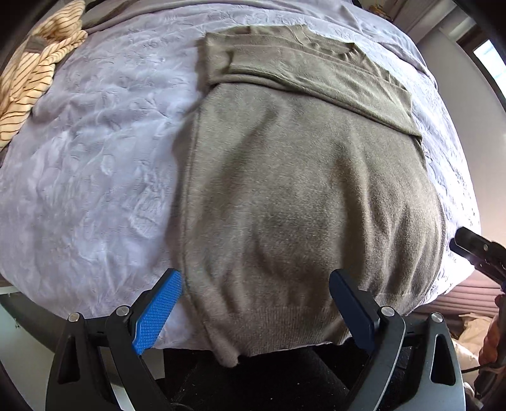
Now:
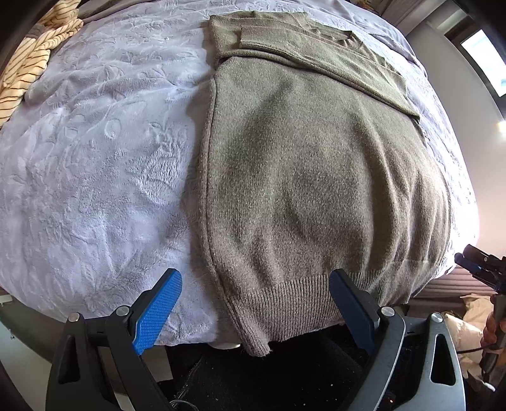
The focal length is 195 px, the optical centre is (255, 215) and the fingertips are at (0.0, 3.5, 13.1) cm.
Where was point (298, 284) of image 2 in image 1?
[263, 312]
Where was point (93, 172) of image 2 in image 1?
[93, 206]
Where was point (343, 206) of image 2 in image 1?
[310, 248]
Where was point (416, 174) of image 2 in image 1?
[402, 209]
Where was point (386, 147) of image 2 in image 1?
[372, 180]
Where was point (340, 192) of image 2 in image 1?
[309, 233]
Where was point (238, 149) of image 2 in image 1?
[213, 191]
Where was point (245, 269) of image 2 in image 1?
[215, 298]
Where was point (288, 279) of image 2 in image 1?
[255, 308]
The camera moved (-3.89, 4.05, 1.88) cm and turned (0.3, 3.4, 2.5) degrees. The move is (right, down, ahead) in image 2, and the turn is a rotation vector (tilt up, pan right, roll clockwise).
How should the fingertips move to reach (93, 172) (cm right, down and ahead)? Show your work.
Same point in image 1: (93, 206)
Lens distortion: too large to triangulate
Estimated depth ≈ 14.2 cm
Right of the camera ≈ -16.3 cm
Down from the camera ≈ -4.3 cm
From the fingertips = (right, down, depth) - fingertips = (-16.3, -4.3, 14.2) - (0.0, 3.5, 13.1) = (-16.3, -7.8, 1.1) cm
Would the fingertips close on that exact spot? no
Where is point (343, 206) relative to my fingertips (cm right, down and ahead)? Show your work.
Same point in image 1: (310, 248)
Lens distortion: too large to triangulate
Estimated depth ≈ 17.9 cm
Right of the camera ≈ 8.8 cm
Down from the camera ≈ -0.8 cm
From the fingertips = (right, down, depth) - fingertips = (8.8, -0.8, 17.9) - (0.0, 3.5, 13.1) = (8.8, -4.3, 4.8) cm
Would the fingertips close on that exact spot? no
